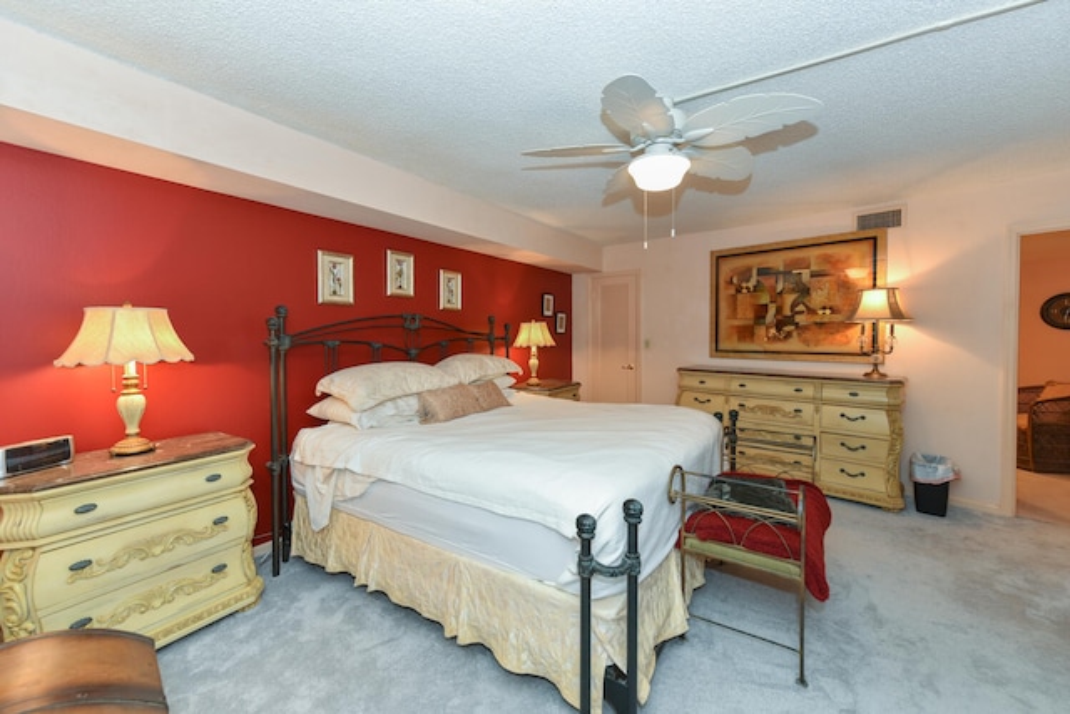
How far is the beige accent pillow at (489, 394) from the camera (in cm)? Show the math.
Edges: (467, 385), (510, 405)
Real size ≈ 36.9 cm
Apparent size = √((510 − 467)² + (405 − 385)²) = 47 px
Focal length ≈ 440 px
Depth = focal length × real size ÷ apparent size = 440 × 36.9 ÷ 47 = 345.4 cm
